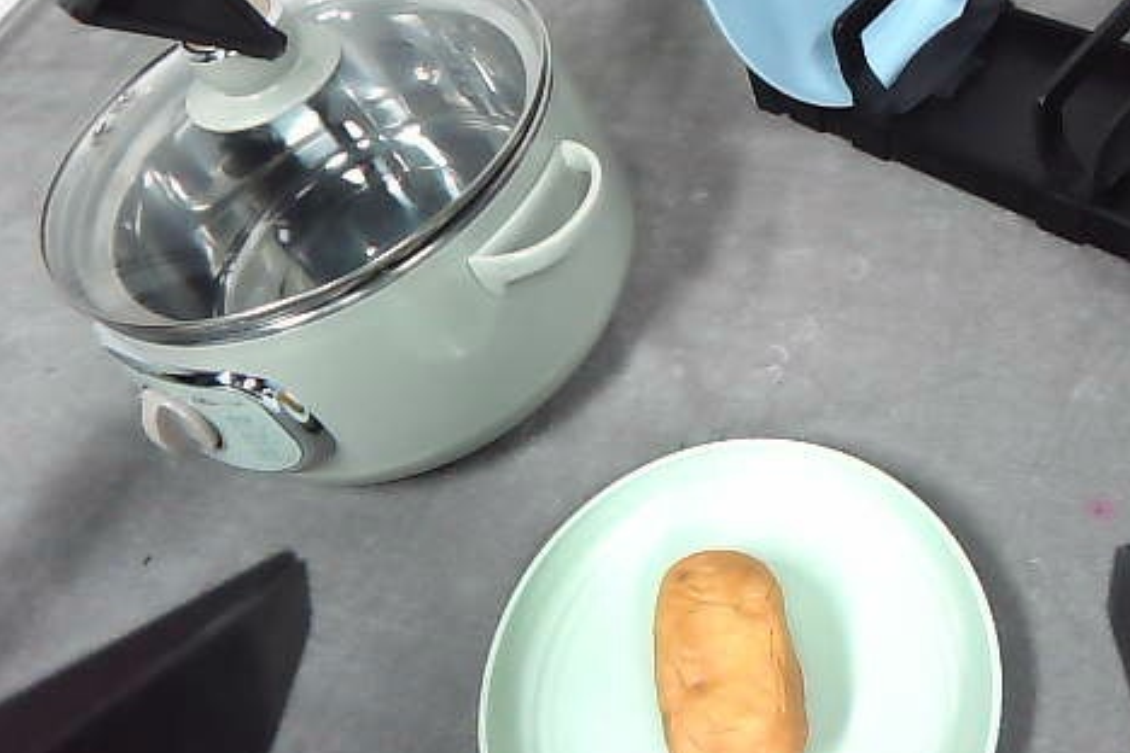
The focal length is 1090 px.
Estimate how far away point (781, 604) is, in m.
0.41
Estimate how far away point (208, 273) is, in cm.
53.5
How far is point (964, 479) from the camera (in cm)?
46.4
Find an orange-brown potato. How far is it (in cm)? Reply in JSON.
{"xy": [727, 669], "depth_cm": 38.3}
